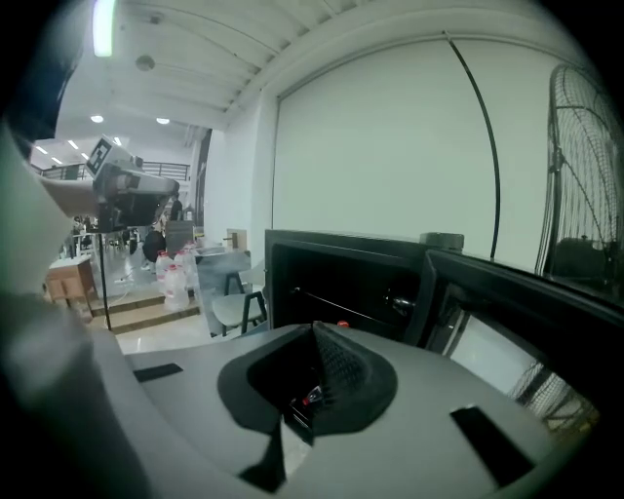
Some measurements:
**How much deeper does pixel column 184, row 220 sit in the image than pixel column 321, row 185 (centimeters)? No need to be exact. Say it as you would aloud.**
Ninety-one centimetres.

**Need depth of pixel column 175, row 245 from the camera. (in centimeters) No need to be exact. Say it as you would aloud.**
One hundred eighty-four centimetres.

**how far pixel column 184, row 220 from pixel column 230, row 166
(in centimeters) No need to be exact. Say it as you would aloud.**
One hundred twenty-seven centimetres.

**From this vantage point, how far off is pixel column 353, row 159 (centimeters)? No need to be exact. Say it as you would aloud.**
Eighty-seven centimetres.

**Please report the distance between the lens and pixel column 283, row 154. (in centimeters) No need to be exact. Say it as you would aloud.**
One hundred twenty-eight centimetres.

**Could you estimate how far pixel column 397, row 247 is from the camera (centimeters)? No need to be exact. Say it as you would aloud.**
Seventeen centimetres.

**Can you tell how far pixel column 230, row 166 is from the camera (centimeters)? No need to be exact. Say it as you would aloud.**
One hundred sixty-one centimetres.

**Not the pixel distance, the real one: how far is pixel column 283, row 154 from pixel column 397, row 247 (centimeters)? No need to be exact. Say it as you would aloud.**
One hundred fifty centimetres.

